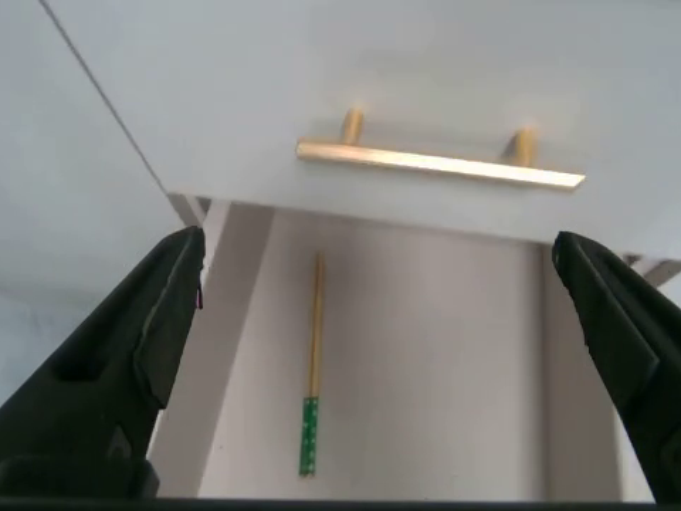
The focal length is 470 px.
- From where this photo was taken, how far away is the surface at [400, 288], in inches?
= 20.1
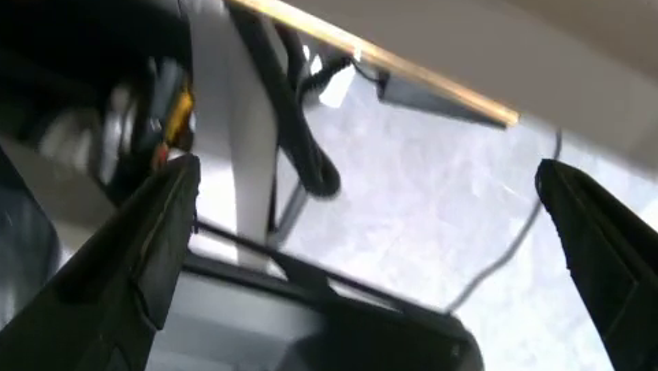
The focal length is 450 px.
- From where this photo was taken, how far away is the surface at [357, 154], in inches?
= 31.1
